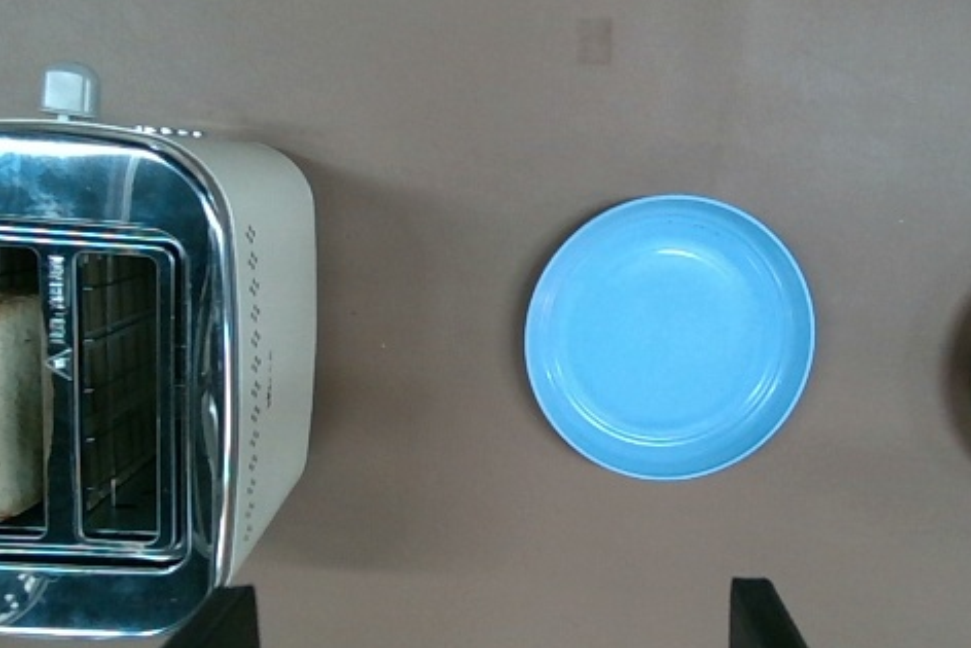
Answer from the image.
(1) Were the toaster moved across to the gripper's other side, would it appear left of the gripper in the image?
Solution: no
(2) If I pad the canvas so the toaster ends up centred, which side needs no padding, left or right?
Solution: right
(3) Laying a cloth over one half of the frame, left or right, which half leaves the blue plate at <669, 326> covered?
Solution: right
